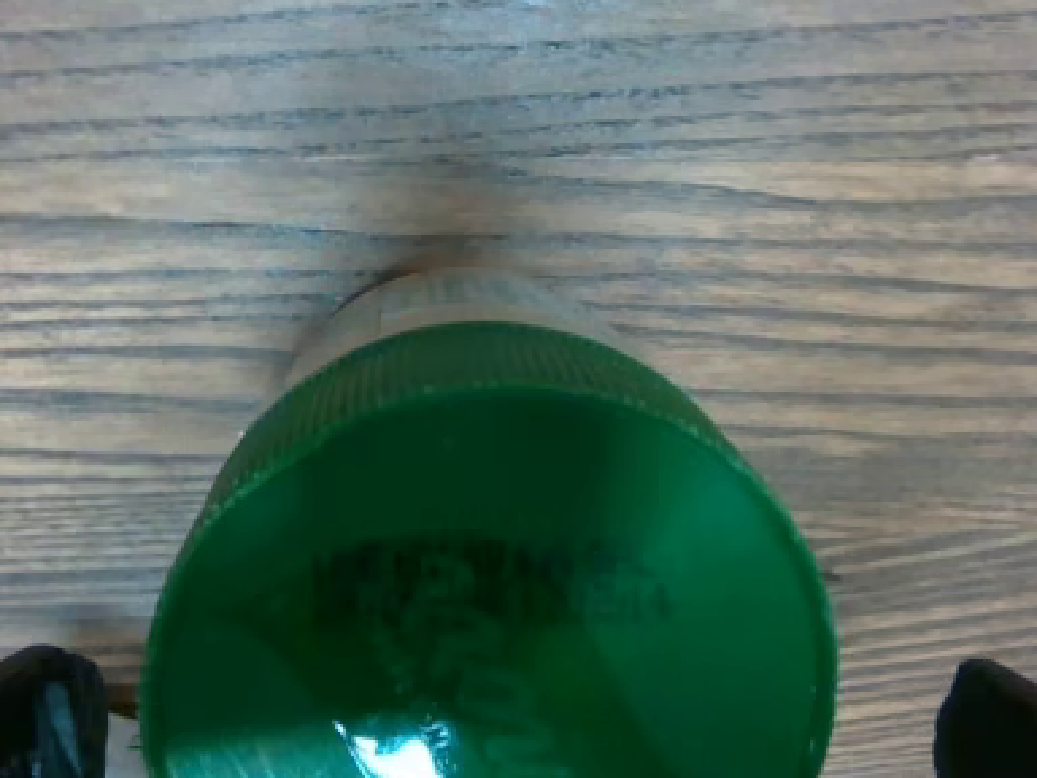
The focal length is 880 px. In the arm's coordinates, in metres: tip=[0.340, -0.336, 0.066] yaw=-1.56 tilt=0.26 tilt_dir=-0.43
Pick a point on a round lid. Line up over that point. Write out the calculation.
Round lid: pixel (492, 676)
Going straight down, the gripper lands at: (501, 701)
Gap right in the picture ≈ -0.002 m
Gap up in the picture ≈ 0.012 m
Picture right, in the arm's axes = (cos(yaw), sin(yaw)) = (cos(-1.56), sin(-1.56)) = (0.011, -1.000)
Picture up, in the arm's axes = (-sin(yaw), cos(yaw)) = (1.000, 0.011)
Move = gap right × picture right + gap up × picture up = -0.002 × (0.011, -1.000) + 0.012 × (1.000, 0.011) = (0.012, 0.002) m
New position = tip + move = (0.340, -0.336) + (0.012, 0.002) = (0.352, -0.334) m
Length of the move = √(0.012² + 0.002²) = 0.012 m
Lined up before the move (within 0.02 m)? 0.012 < 0.02, so yes
